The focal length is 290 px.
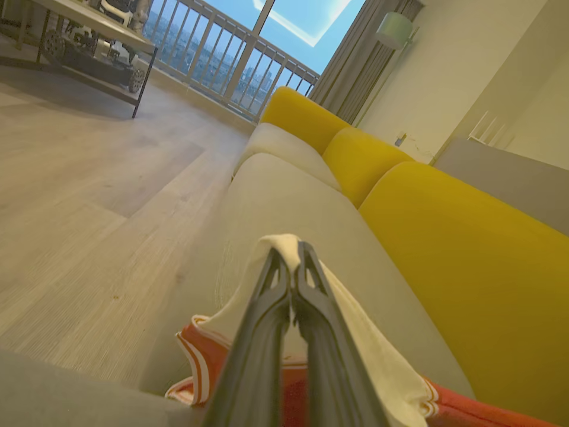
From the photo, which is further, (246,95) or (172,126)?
(246,95)

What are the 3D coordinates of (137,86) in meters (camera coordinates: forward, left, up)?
(2.262, 1.133, 0.974)

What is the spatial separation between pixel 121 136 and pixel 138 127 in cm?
26.2

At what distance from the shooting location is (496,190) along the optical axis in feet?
3.732

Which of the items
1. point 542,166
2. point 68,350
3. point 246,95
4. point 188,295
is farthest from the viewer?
point 246,95

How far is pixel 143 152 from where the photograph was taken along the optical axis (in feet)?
4.928

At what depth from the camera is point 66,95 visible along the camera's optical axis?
1.601m

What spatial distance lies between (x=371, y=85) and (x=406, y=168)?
2.366 m

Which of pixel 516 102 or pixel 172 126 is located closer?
pixel 516 102

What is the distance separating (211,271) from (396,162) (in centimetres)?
123.9

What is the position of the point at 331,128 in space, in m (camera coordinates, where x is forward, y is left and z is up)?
(2.511, -0.399, 0.728)

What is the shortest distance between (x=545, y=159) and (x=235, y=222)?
58.44 inches

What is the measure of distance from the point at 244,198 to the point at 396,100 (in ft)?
7.303

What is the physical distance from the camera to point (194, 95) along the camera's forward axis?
328.7 cm

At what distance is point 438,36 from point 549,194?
1989mm

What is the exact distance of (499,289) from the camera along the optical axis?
0.617 m

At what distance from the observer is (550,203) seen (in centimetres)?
91.2

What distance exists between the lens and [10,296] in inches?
22.65

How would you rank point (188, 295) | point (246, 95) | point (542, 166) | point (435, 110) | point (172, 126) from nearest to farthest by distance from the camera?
point (188, 295) → point (542, 166) → point (435, 110) → point (172, 126) → point (246, 95)

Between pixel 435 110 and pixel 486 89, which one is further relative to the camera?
pixel 435 110

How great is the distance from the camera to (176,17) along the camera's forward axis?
124.79 inches

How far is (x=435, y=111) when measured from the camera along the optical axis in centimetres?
182.7

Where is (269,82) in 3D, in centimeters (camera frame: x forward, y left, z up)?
(343.4, 17.5, 152.1)
